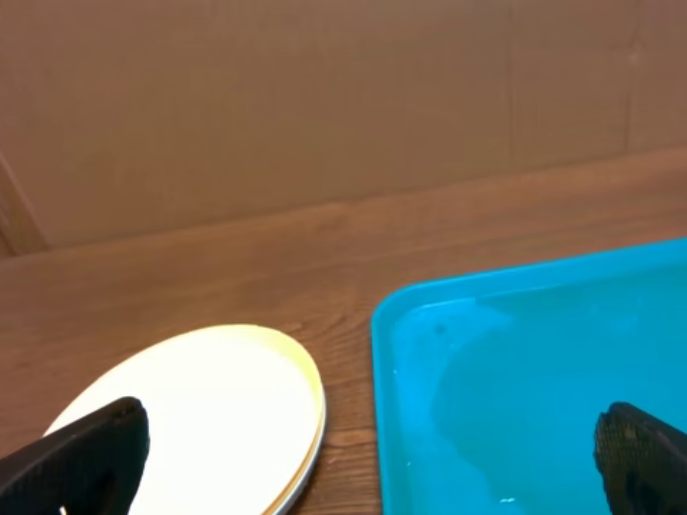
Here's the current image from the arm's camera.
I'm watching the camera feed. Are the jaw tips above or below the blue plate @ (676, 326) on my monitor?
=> In the image, the jaw tips are below the blue plate @ (676, 326).
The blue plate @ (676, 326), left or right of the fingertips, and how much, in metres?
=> The lateral offset of the blue plate @ (676, 326) from the gripper fingertips is 0.211 metres to the right.
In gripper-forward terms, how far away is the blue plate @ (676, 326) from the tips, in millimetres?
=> Looking down the gripper's axis, the fingertips are behind the blue plate @ (676, 326) by 197 millimetres.
